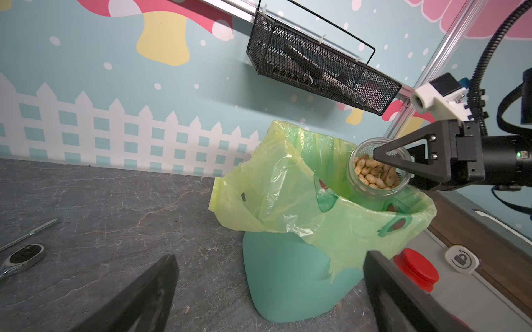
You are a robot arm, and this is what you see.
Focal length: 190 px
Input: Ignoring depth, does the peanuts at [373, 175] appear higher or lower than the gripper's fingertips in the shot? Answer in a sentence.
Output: In the shot, the peanuts at [373, 175] appears higher than the gripper's fingertips.
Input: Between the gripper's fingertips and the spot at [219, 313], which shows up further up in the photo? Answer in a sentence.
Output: The gripper's fingertips are further up in the photo.
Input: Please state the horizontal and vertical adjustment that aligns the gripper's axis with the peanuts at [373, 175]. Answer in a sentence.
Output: You'd move 6.1 inches right and 2.1 inches down.
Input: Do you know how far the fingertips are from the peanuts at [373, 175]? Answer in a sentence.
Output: The peanuts at [373, 175] are 9.4 inches away.
